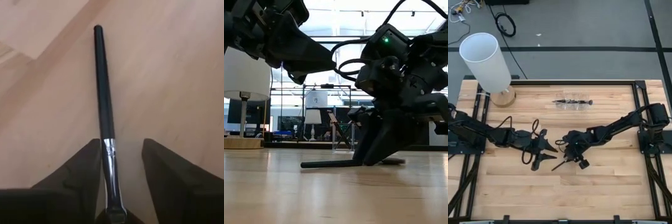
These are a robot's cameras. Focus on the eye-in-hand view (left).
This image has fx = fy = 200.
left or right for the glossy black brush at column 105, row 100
I'm going with left.

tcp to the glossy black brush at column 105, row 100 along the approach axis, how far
It's 0.7 in.

